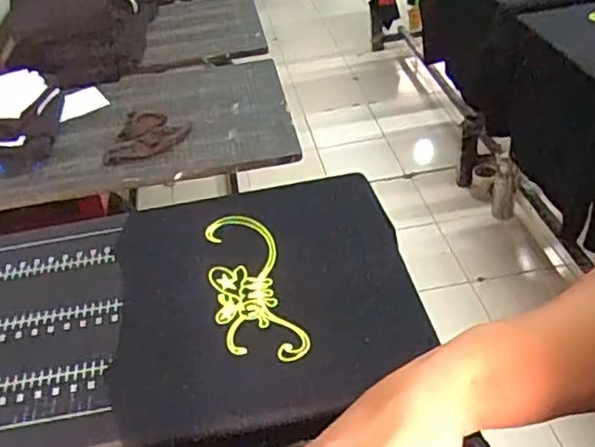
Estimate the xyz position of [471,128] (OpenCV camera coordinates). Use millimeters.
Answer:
(666, -364, 2481)

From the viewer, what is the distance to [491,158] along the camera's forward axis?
245.4cm

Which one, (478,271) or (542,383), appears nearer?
(542,383)

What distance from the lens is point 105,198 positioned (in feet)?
3.66

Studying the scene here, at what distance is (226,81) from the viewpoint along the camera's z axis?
137.2 centimetres

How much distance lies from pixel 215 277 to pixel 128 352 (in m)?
0.15

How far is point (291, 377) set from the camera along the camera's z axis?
2.345ft

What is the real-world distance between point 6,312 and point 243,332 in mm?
338

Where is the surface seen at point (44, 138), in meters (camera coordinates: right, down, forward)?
(-0.455, -0.153, 1.133)

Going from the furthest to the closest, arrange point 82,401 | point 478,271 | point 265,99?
point 478,271, point 265,99, point 82,401

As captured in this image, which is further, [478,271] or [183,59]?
[478,271]

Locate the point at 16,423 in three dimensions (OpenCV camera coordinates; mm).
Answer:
(-309, 220, 694)

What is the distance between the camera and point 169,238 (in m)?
0.92

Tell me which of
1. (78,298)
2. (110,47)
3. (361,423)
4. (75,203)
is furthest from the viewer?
(110,47)

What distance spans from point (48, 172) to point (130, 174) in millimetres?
145

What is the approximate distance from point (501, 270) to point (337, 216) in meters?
1.55

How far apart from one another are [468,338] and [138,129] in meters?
0.90

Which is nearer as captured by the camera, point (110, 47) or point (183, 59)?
point (183, 59)

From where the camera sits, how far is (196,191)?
1117 millimetres

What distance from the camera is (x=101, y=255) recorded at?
2.988 feet

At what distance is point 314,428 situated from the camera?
68.5 centimetres

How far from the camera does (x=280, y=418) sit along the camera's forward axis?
0.68 meters

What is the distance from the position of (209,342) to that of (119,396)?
0.12 m
